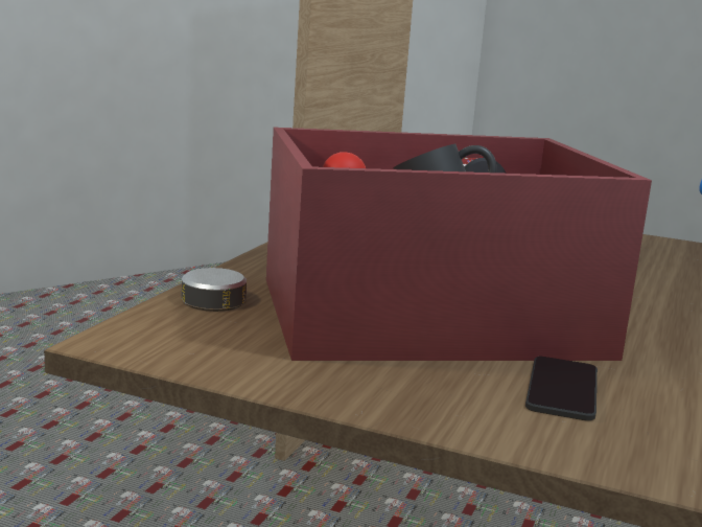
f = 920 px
- measured depth of the phone near (563, 388): 1.005 meters
- the can near (213, 289) distance from viewpoint: 1.169 meters
- the spot at pixel (544, 323) vs the spot at pixel (587, 453) farther: the spot at pixel (544, 323)
- camera-to-spot at pixel (463, 370) distance: 1.054 meters
- front-most of the spot at pixel (302, 63), the spot at pixel (578, 311): the spot at pixel (578, 311)
